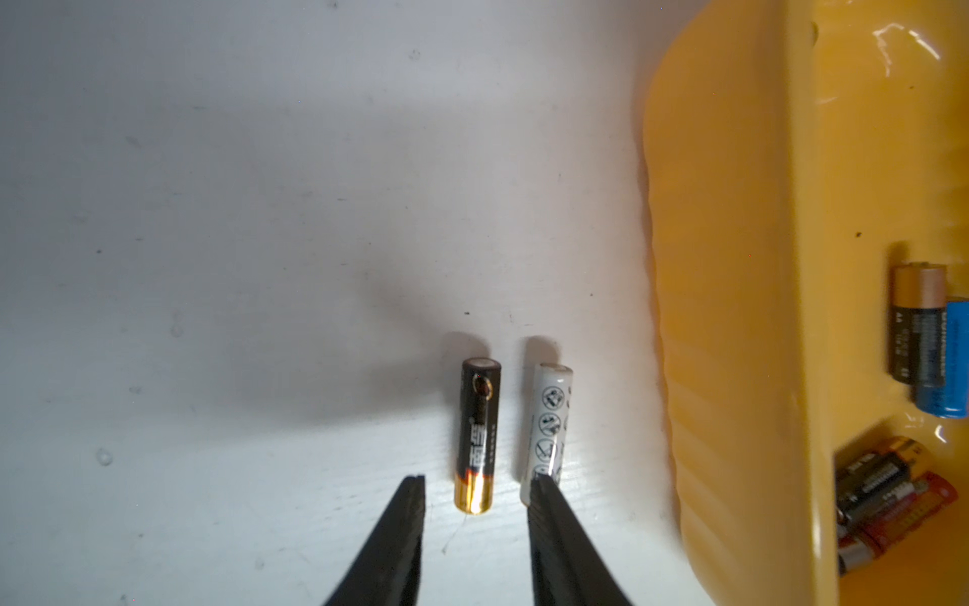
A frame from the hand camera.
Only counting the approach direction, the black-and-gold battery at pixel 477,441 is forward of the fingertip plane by 2.0 cm.
